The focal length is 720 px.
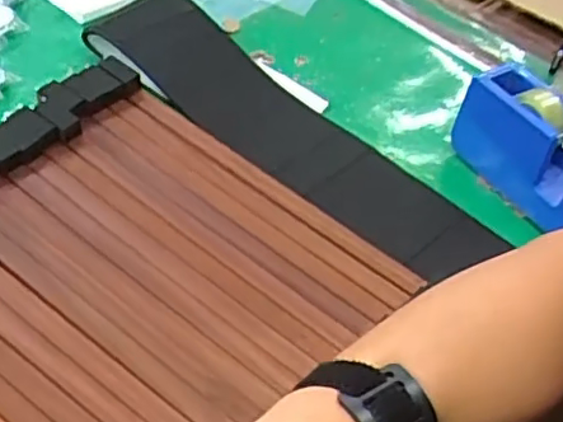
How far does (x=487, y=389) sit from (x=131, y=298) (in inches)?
8.59

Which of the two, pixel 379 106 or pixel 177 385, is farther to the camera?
pixel 379 106

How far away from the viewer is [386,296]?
457 mm

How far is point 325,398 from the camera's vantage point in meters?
0.33

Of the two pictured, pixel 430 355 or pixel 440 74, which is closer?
pixel 430 355

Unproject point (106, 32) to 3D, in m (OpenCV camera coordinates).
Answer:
(-0.160, -0.162, 0.659)

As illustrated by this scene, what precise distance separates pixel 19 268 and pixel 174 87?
23.3cm

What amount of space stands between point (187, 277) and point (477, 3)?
48.8cm

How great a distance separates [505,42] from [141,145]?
0.40 meters

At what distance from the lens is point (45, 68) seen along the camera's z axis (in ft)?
2.26

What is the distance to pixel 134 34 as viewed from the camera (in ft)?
2.11

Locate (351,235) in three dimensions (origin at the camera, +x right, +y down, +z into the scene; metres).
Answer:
(0.048, 0.017, 0.494)

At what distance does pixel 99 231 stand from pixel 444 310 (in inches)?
9.08

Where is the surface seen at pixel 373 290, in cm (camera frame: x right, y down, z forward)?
(5.8, 5.1, 46.1)

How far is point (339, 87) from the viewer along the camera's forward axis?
2.245ft

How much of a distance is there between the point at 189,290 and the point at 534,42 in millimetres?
463

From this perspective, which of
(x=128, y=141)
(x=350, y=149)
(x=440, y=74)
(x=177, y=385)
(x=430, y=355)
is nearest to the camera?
(x=430, y=355)

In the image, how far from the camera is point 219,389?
409mm

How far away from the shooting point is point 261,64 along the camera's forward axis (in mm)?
699

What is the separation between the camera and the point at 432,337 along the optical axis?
34.8 centimetres

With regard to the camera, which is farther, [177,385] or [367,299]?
[367,299]

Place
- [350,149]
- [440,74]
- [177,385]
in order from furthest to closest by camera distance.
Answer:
[440,74]
[350,149]
[177,385]

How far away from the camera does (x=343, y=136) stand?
2.052 ft
